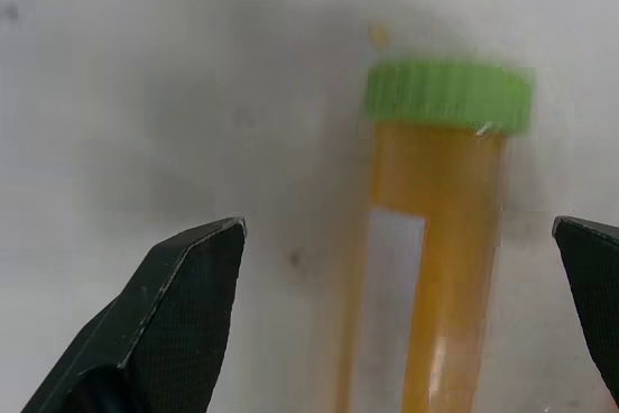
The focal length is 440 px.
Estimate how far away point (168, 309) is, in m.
0.07
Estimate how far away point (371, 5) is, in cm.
10.8
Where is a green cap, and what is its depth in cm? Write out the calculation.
Pixel: (442, 92)
Endpoints: (368, 84), (529, 101)
Size in pixels = √((529 − 368)² + (101 − 84)²) = 162 px
Actual size ≈ 3.4 cm
Depth = focal length × actual size ÷ size in pixels = 440 × 3.4 ÷ 162 = 9.2 cm
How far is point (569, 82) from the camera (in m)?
0.11
